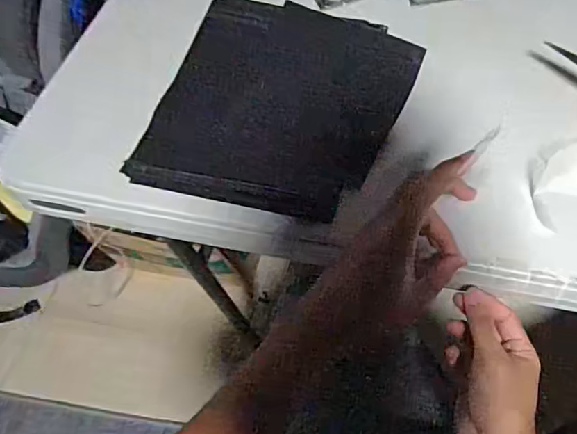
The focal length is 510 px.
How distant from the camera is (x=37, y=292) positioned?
4.318ft

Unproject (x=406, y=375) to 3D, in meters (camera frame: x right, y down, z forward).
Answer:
(0.111, 0.142, 0.450)

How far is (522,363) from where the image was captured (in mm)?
402

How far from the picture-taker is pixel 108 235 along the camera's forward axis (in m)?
1.116

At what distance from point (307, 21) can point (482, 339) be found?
15.34 inches

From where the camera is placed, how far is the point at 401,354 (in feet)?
1.494

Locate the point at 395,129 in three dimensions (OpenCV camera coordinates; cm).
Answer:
(11.4, -9.0, 50.5)

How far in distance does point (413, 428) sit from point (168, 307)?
948 mm

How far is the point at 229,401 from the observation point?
42.9 centimetres

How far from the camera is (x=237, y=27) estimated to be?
57.5 centimetres

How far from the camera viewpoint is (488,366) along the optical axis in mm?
402

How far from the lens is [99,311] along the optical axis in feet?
4.454

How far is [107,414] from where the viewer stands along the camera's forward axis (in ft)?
3.940

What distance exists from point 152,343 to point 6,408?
0.968 feet

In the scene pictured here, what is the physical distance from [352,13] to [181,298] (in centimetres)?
87.2

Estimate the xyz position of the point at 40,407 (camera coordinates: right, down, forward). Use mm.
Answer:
(-467, 379, 1184)

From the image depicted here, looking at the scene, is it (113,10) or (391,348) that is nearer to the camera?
(391,348)

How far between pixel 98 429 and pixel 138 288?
0.977ft

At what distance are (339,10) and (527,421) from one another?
0.482 meters
